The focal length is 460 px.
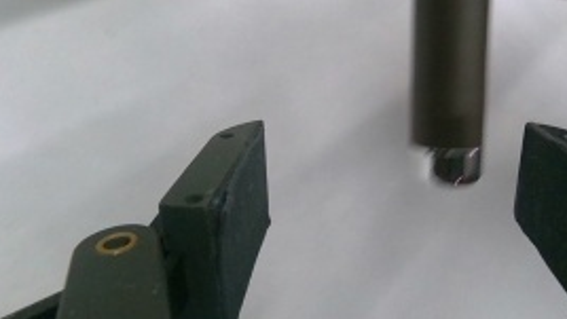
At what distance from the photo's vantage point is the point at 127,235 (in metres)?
0.074

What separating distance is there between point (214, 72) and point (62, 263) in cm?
9.3

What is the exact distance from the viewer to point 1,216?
0.153 meters

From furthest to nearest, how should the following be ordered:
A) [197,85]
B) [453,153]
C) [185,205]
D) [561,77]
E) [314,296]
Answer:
1. [561,77]
2. [197,85]
3. [314,296]
4. [453,153]
5. [185,205]

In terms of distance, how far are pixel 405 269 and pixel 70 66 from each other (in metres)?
0.154

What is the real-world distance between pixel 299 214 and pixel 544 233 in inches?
4.29

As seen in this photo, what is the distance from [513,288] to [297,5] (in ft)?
0.578

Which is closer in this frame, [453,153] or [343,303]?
[453,153]

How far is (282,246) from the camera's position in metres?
0.178

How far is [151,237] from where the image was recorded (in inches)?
2.90

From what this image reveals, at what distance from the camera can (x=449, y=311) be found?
0.623ft

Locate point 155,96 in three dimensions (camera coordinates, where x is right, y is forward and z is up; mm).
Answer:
(-49, 187, 25)

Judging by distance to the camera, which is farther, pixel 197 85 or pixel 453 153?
pixel 197 85

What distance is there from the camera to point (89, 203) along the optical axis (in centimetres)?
16.3

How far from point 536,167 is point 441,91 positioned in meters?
0.037

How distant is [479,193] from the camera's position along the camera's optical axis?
0.735 feet

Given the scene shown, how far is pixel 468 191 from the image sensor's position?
0.222 metres

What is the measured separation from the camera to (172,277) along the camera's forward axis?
73mm

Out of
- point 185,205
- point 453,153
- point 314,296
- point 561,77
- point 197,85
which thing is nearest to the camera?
point 185,205

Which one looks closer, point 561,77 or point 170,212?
point 170,212

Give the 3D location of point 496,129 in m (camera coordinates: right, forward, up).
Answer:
(0.122, 0.249, 0.017)

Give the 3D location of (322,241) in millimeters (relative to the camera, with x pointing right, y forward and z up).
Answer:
(16, 184, -33)

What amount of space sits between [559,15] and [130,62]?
12.35 inches
